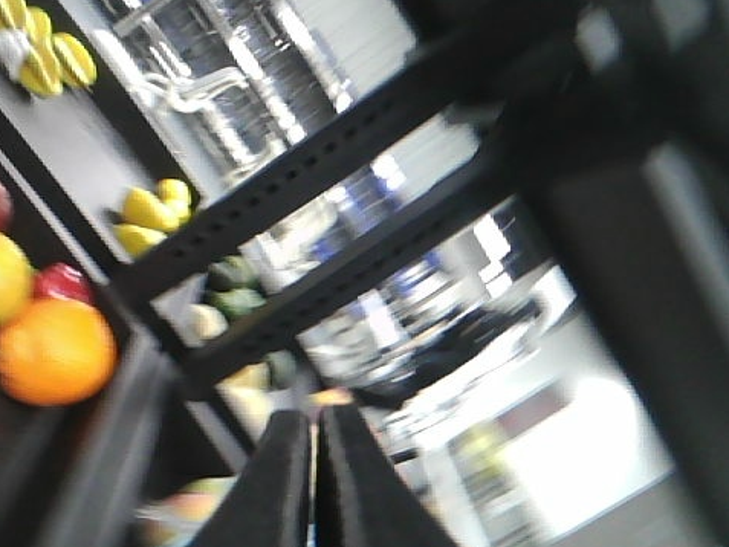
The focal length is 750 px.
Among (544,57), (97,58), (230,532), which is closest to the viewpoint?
(230,532)

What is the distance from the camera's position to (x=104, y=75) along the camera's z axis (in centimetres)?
144.1

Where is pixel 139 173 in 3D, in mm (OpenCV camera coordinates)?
(-442, -197, 1461)

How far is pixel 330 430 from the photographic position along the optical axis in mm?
106

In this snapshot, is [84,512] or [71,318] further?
[71,318]

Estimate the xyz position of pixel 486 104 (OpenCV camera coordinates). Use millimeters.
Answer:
(133, -185, 839)

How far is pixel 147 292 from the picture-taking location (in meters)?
0.802

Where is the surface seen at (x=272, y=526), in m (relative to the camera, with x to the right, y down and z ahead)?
(-0.010, 0.026, 0.078)

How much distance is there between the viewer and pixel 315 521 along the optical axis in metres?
0.104

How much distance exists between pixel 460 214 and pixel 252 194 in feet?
0.719

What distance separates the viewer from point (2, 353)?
0.598 metres

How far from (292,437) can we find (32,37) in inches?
51.12

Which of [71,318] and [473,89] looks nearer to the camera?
[71,318]

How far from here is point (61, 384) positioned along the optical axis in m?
0.615

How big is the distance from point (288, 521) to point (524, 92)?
782mm

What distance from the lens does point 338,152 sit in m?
0.770

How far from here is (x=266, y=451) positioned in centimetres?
9.8

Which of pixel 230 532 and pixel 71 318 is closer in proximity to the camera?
pixel 230 532

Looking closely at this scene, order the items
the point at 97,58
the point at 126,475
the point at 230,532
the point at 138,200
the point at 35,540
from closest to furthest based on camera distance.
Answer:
the point at 230,532
the point at 35,540
the point at 126,475
the point at 138,200
the point at 97,58

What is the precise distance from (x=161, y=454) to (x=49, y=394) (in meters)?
0.222

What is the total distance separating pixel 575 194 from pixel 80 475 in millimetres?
533

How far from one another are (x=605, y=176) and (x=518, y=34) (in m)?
0.167

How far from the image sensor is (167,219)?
3.966 feet
